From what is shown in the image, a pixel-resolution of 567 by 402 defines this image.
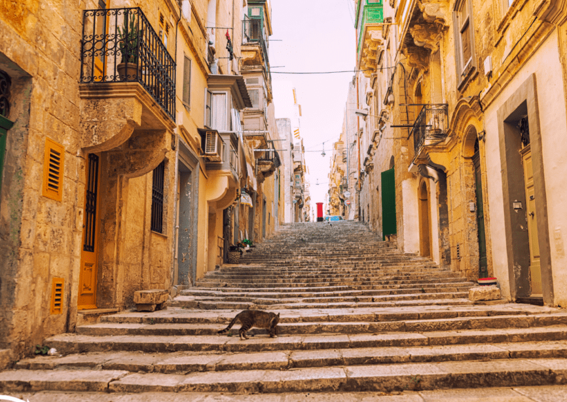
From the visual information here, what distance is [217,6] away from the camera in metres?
15.2

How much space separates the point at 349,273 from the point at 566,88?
777 cm

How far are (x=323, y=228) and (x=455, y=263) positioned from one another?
15510 millimetres

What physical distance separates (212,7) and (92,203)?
378 inches

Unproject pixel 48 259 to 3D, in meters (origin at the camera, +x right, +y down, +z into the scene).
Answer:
(-3.07, 0.77, 6.02)

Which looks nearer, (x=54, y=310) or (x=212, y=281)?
(x=54, y=310)

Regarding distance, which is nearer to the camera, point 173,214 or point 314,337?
point 314,337

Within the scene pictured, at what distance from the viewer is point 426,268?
13206 millimetres

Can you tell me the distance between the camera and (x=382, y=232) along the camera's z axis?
2080 centimetres

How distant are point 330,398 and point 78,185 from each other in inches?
187

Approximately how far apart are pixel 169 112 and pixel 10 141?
362cm

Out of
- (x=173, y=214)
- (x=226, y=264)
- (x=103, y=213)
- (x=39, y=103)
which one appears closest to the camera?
(x=39, y=103)

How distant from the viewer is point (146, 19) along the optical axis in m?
7.75

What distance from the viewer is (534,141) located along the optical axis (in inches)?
292

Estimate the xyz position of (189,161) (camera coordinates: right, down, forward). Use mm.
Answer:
(-2388, -1005, 11648)

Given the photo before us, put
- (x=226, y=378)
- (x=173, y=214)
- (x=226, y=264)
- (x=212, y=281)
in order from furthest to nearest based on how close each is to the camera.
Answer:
(x=226, y=264)
(x=212, y=281)
(x=173, y=214)
(x=226, y=378)

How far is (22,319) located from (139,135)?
3.83 m

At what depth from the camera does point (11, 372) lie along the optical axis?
16.4 feet

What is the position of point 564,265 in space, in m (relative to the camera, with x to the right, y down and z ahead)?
(4.21, 0.97, 6.66)

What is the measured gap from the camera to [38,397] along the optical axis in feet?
14.6

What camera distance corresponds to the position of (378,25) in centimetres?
2493

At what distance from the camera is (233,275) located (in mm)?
13556

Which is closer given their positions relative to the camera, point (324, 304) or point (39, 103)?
point (39, 103)
